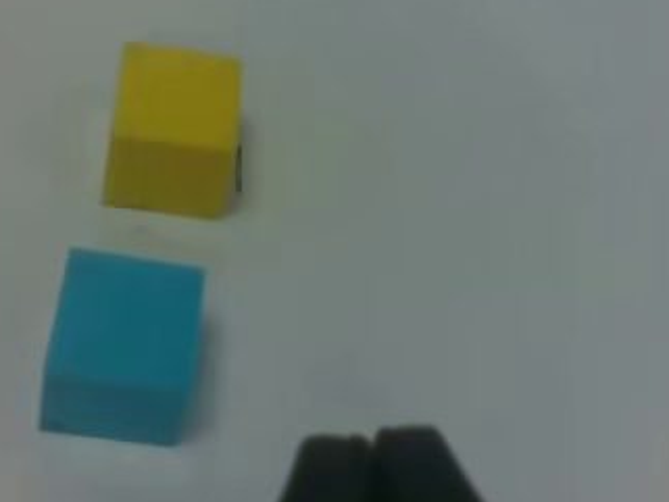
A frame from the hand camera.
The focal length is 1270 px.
Input: how far is the point at 447,92 from the point at 36,328 in real life
Roughly is fine. Say it as you would aloud.
Output: seven inches
Input: how far is the point at 551,98 from the point at 282,248 in real life
Roughly is fine. Say it as you would aloud.
Output: five inches
Input: how far is the point at 530,109 from the point at 269,90 in real life
Roughly is fine. Say it as you would aloud.
Output: four inches
Input: Depth estimate for the point at 282,248, please. Roughly is fine. Say it as you would aloud.
Output: seventeen inches
Input: Of the point at 36,328 and the point at 447,92, which is a longer way from the camera?
Output: the point at 447,92
Input: Estimate depth: the point at 269,90. Roughly is fine. Say it as you would aloud.
Output: eighteen inches
Input: Say the depth of the point at 551,98. Roughly is fine. Say it as you would aloud.
Output: twenty inches
Input: From the camera, how far is the point at 530,109? Roughly is fine. Say it as you would aloud.
Output: nineteen inches
